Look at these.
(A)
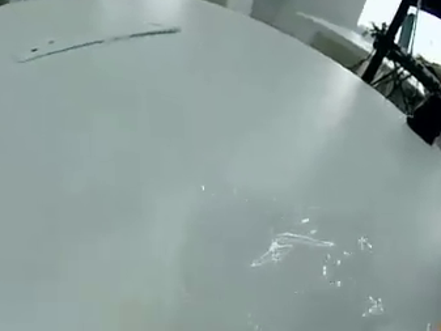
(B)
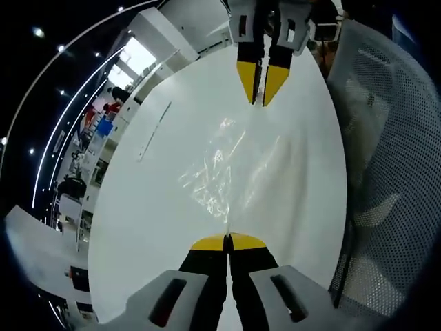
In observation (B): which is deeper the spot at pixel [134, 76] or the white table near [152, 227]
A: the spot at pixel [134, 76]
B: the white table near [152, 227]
A

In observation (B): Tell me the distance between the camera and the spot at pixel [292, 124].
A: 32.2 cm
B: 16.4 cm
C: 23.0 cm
C

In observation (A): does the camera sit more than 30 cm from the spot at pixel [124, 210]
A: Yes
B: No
B

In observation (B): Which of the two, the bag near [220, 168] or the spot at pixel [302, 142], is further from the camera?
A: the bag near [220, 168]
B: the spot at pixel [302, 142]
A

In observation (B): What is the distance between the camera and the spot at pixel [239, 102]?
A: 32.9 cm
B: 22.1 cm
A

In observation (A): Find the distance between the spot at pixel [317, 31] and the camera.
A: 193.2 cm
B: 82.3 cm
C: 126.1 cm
A

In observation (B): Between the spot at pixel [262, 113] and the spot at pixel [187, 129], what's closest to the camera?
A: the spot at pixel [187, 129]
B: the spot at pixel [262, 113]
B

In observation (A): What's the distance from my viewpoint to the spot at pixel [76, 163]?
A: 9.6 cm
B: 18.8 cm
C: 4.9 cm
B

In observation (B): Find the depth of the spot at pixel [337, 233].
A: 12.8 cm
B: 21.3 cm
A

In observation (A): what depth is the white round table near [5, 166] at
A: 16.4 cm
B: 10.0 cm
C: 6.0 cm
A

